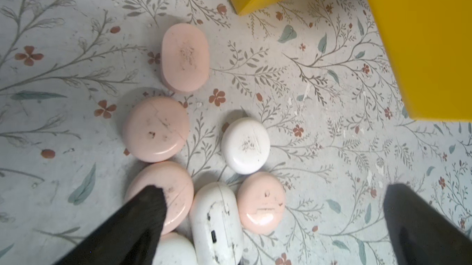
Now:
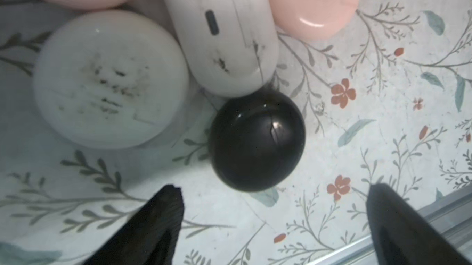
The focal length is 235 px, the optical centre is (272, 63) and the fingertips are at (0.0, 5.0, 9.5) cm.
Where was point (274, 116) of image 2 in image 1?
out of view
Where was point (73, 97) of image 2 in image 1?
out of view
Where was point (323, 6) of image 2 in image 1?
[266, 216]
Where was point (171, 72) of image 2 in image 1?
out of view
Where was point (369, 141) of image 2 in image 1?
out of view
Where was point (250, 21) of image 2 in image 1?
[231, 232]
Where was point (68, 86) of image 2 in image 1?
out of view
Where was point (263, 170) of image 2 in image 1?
out of view
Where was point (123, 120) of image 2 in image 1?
out of view
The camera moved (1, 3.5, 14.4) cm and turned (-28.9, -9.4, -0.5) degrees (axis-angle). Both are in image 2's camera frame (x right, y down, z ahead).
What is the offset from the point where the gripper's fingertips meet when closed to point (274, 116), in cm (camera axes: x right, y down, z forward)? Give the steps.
Same point in image 1: out of view, so can't triangulate
Estimated depth ≈ 10.9 cm
Right of the camera ≈ 0.1 cm
Down from the camera ≈ 2.3 cm
Offset = (right, down, depth) − fingertips = (0.1, 2.3, 10.9) − (0.0, 5.0, 9.5) = (0.1, -2.7, 1.4) cm
Between the fingers? no
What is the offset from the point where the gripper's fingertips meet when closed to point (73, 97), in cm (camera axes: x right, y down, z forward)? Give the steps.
Same point in image 1: out of view, so can't triangulate
Estimated depth ≈ 7.7 cm
Right of the camera = (x − centre x) × depth ÷ focal length = (73 − 272) × 7.7 ÷ 235 = -6.5 cm
Down from the camera = (y − centre y) × depth ÷ focal length = (97 − 63) × 7.7 ÷ 235 = 1.1 cm
Offset = (right, down, depth) − fingertips = (-6.5, 1.1, 7.7) − (0.0, 5.0, 9.5) = (-6.5, -3.9, -1.8) cm
Between the fingers? no
